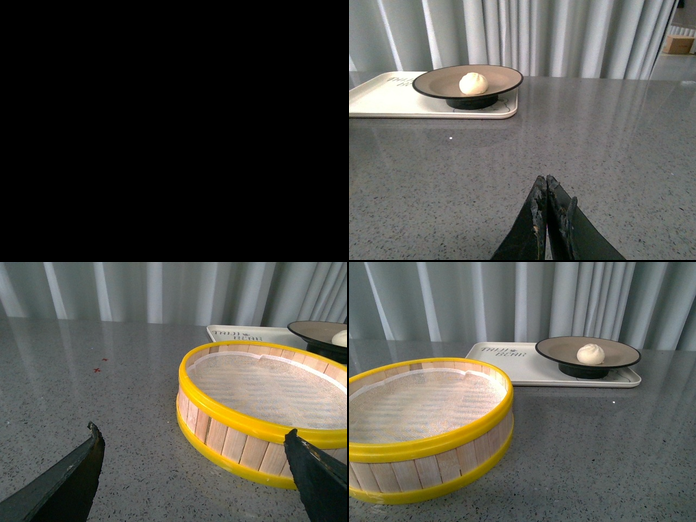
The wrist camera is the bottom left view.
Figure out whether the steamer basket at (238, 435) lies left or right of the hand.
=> right
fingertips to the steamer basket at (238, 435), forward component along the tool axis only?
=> roughly 68 millimetres
